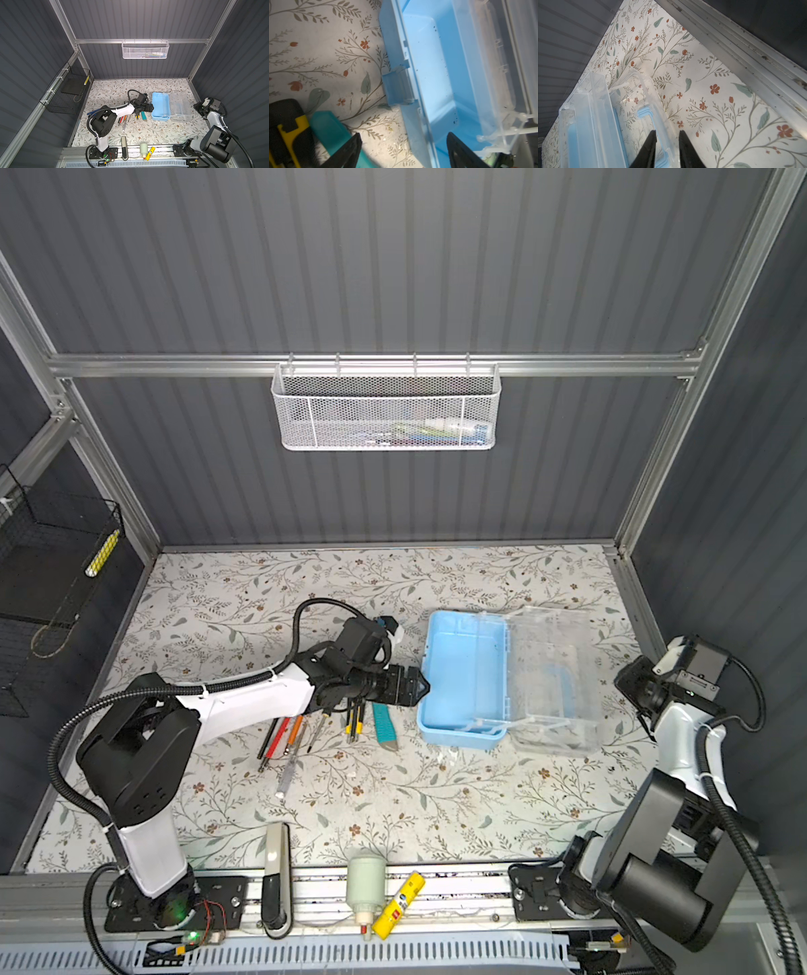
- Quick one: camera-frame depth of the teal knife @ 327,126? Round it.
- 11 cm
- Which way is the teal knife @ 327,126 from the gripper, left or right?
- left
